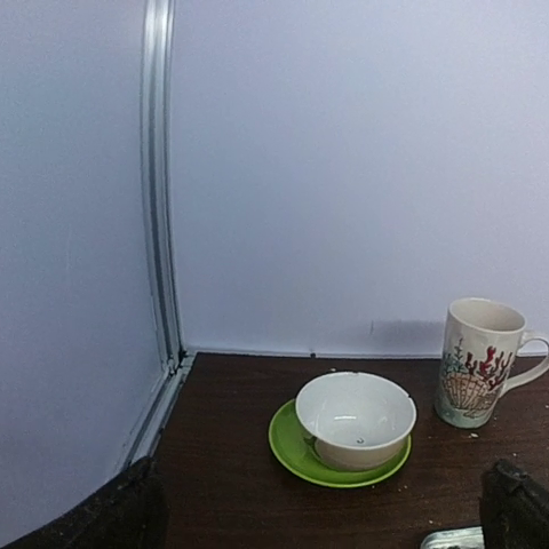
[request] Which horizontal direction does the tall cream mug @ (486, 332) take toward the white bowl @ (359, 416) in this image, right or left?
[reply] Left
[request] gripper right or left of the lime-green saucer @ (295, 454)?
[reply] Right
[request] Image-space vertical direction of the tall cream mug @ (486, 332) relative to the lime-green saucer @ (295, 454): up or down?
[reply] Up
